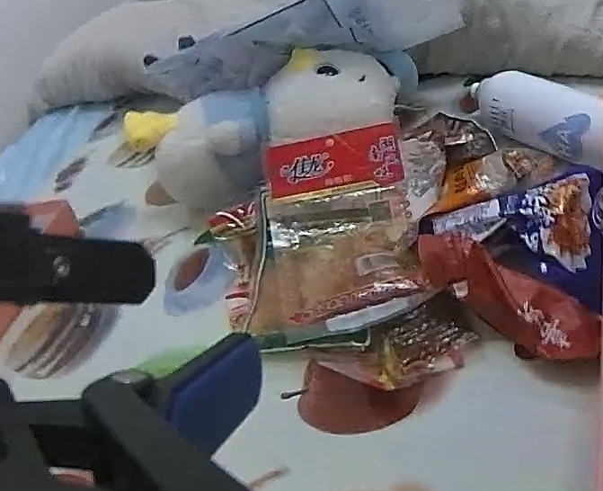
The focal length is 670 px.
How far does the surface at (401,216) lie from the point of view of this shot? ~0.484m.
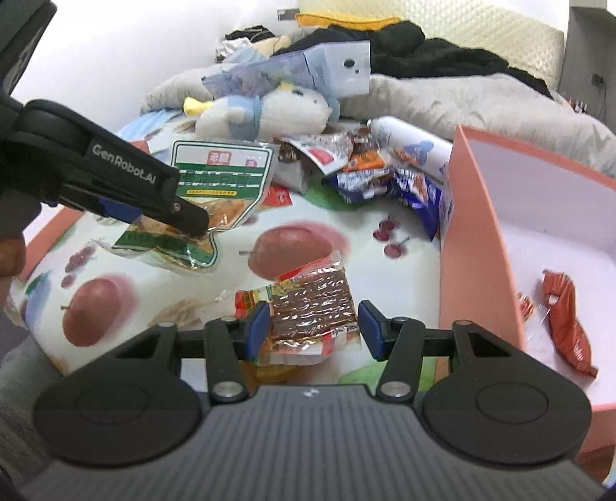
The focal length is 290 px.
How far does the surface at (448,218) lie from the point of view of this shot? ~0.267m.
